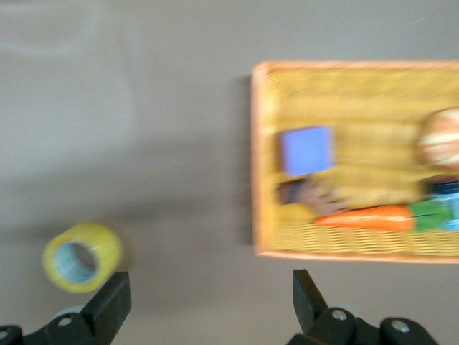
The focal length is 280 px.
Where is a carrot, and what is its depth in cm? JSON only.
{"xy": [373, 216], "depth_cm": 43.4}
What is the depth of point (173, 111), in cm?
45.0
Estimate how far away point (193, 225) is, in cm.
47.9
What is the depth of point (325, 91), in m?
0.422
